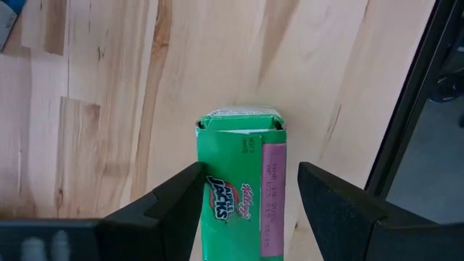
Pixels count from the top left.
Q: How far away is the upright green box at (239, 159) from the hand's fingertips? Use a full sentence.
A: The gap from the gripper tips to the upright green box at (239, 159) is around 13 millimetres.
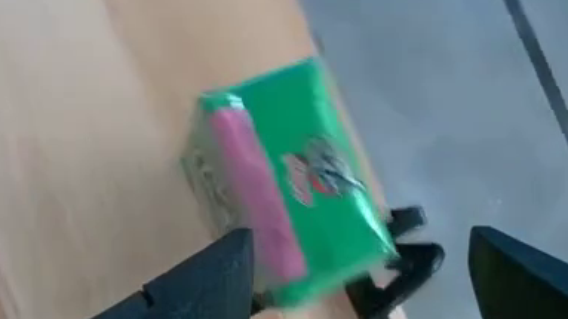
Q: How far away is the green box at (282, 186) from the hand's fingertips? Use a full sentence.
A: The gap from the gripper tips to the green box at (282, 186) is around 43 millimetres.
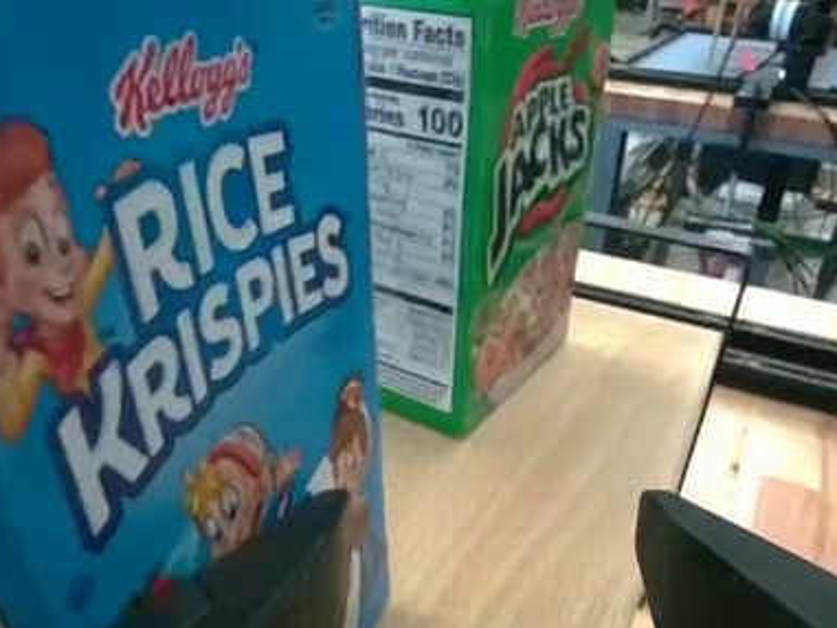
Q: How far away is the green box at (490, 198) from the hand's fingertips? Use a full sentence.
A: The gap from the gripper tips to the green box at (490, 198) is around 85 millimetres.
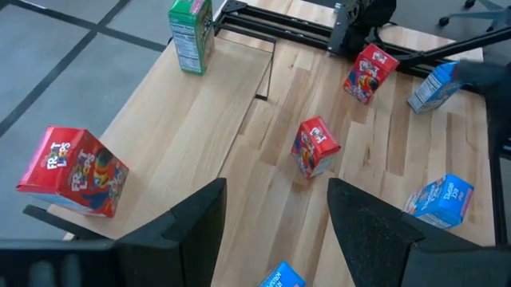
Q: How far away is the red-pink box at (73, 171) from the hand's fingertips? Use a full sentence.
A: The gap from the gripper tips to the red-pink box at (73, 171) is around 251 millimetres.
